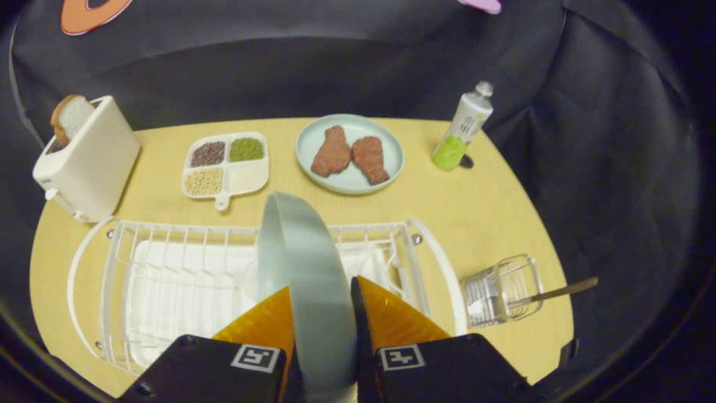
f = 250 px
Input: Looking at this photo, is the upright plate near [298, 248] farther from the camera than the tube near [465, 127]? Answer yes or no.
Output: no
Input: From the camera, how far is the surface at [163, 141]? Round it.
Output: 0.44 metres.
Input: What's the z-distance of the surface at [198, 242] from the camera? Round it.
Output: 0.32 metres from the camera.
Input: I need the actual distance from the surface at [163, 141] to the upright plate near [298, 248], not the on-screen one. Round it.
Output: Looks like 0.56 metres.
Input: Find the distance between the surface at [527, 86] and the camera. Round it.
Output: Estimated at 0.67 metres.
